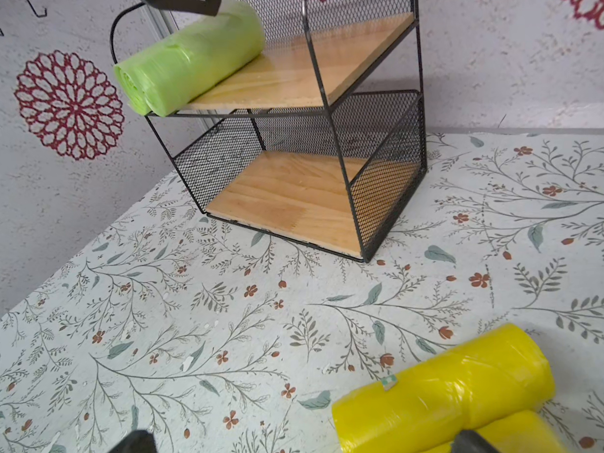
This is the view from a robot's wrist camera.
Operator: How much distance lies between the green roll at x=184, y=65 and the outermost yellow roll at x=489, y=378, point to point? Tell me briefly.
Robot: Estimated: 37.0 centimeters.
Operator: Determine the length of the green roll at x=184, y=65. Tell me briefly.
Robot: 17.5 centimeters.
